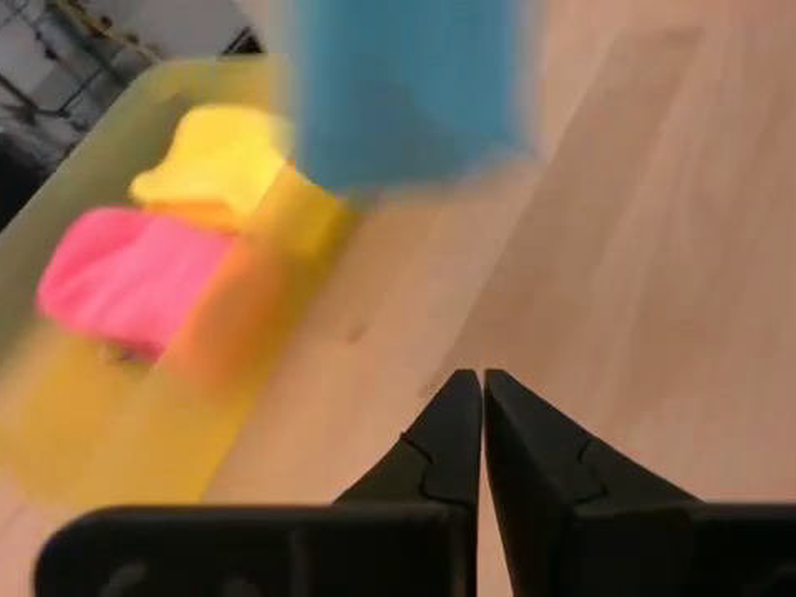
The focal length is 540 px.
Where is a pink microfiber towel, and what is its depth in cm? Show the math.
Position in the image: (135, 259)
Opposite edges: (98, 337), (158, 216)
Size in pixels = √((158 - 98)² + (337 - 216)²) = 135 px
True size ≈ 8.0 cm
Depth = focal length × true size / size in pixels = 540 × 8.0 / 135 = 32.0 cm
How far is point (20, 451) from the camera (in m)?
0.31
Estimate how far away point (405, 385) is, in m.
0.25
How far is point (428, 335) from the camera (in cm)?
25.9
